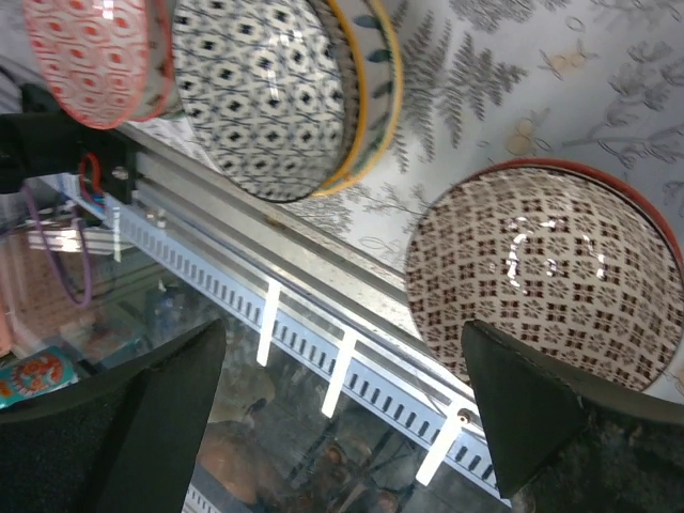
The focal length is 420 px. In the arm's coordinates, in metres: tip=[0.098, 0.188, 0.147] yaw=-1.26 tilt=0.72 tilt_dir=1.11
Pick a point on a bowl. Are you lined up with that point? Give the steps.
Bowl: pixel (260, 74)
Spot straight below the gripper: (425, 248)
Error right in the picture ≈ -0.119 m
Error up in the picture ≈ 0.082 m
Picture right, in the arm's axes = (cos(yaw), sin(yaw)) = (cos(-1.26), sin(-1.26)) = (0.306, -0.952)
Picture up, in the arm's axes = (-sin(yaw), cos(yaw)) = (0.952, 0.306)
Move = error right × picture right + error up × picture up = -0.119 × (0.306, -0.952) + 0.082 × (0.952, 0.306) = (0.042, 0.138) m
Goal = tip + move = (0.098, 0.188) + (0.042, 0.138) = (0.140, 0.326) m
Distance to move = √(0.042² + 0.138²) = 0.144 m
Lined up (within 0.02 m)? 0.144 ≥ 0.02, so no
